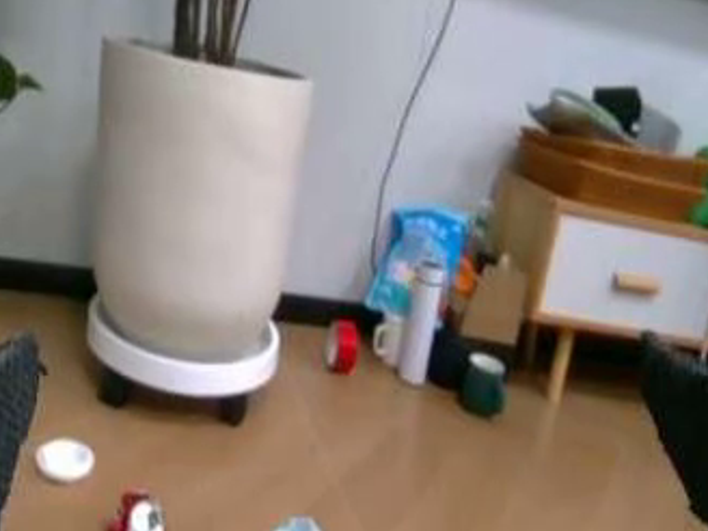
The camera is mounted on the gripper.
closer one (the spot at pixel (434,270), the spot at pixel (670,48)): the spot at pixel (434,270)
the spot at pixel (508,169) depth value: 1.96 m
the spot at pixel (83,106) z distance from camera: 1.58 m
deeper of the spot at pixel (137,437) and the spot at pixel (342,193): the spot at pixel (342,193)
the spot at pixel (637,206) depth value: 1.77 m
